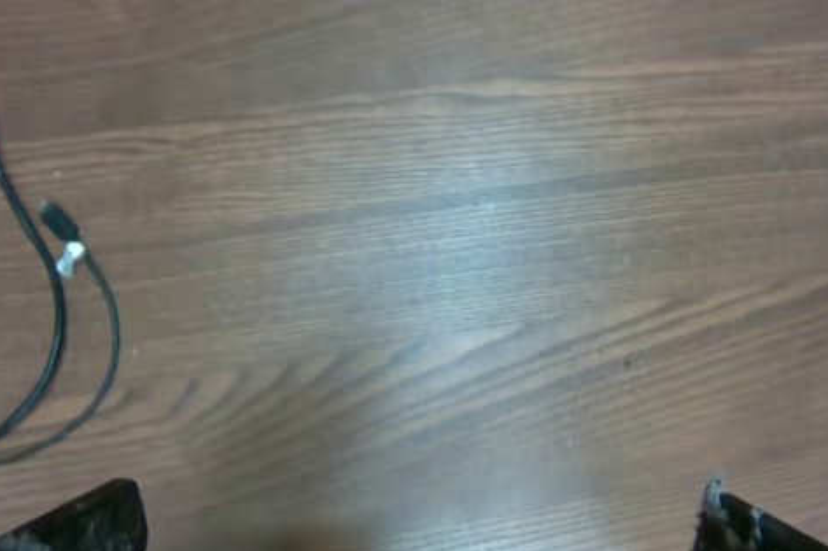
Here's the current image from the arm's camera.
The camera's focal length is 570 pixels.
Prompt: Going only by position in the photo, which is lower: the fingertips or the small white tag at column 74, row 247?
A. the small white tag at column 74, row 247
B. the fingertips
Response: B.

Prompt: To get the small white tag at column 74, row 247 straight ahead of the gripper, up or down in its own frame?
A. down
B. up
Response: A.

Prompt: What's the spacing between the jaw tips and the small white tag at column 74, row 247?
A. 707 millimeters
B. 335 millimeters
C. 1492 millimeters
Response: B.

